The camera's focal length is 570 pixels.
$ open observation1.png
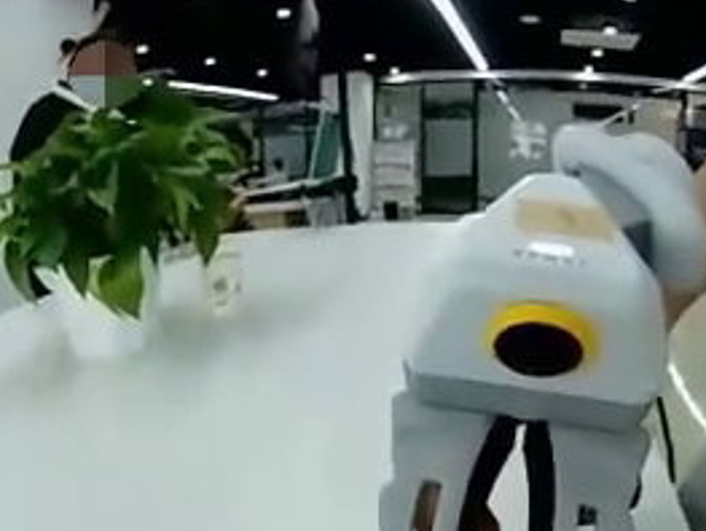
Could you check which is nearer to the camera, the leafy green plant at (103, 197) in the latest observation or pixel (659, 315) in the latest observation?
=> pixel (659, 315) in the latest observation
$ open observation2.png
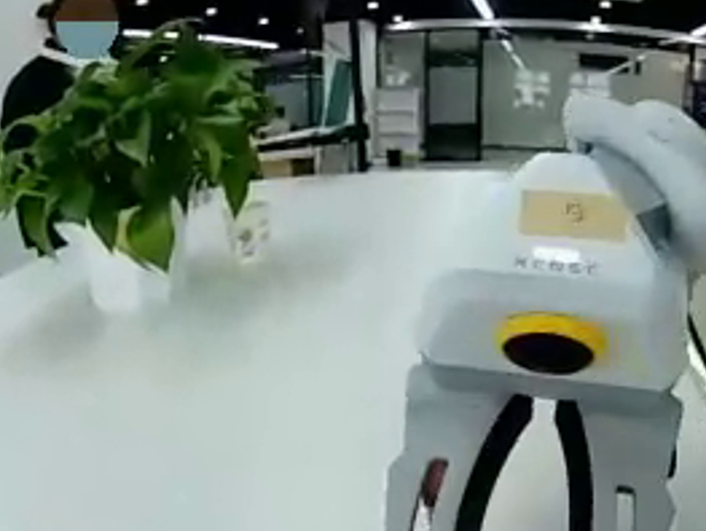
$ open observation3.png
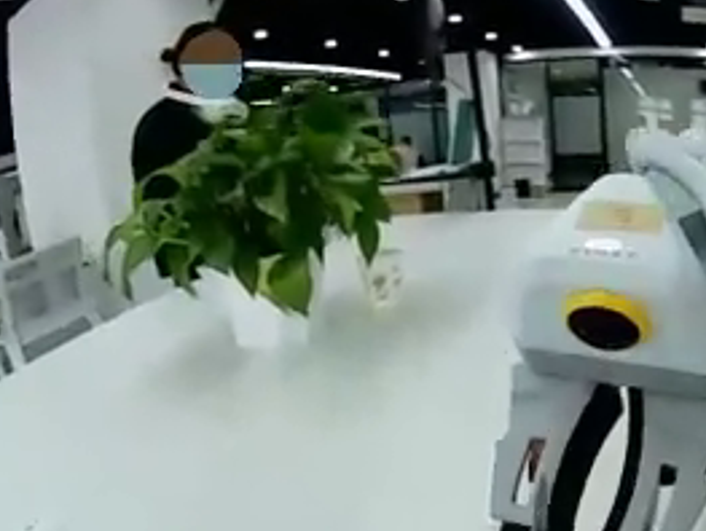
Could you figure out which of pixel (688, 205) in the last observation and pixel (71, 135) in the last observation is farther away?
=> Pixel (71, 135) in the last observation is further.
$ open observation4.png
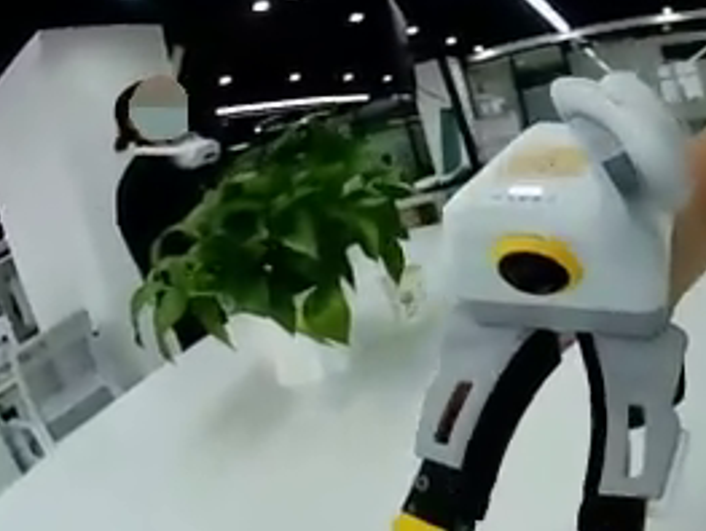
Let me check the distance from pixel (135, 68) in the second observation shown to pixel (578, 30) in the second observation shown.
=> It's about 5713mm.
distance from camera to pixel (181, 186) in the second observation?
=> Its depth is about 615mm.
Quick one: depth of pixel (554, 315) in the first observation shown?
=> Around 127mm.
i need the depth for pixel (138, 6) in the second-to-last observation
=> Maybe 3105mm.
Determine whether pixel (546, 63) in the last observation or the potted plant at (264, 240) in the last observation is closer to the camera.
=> Closer: the potted plant at (264, 240) in the last observation
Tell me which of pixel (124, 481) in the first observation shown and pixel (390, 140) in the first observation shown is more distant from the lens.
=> Probably pixel (390, 140) in the first observation shown.
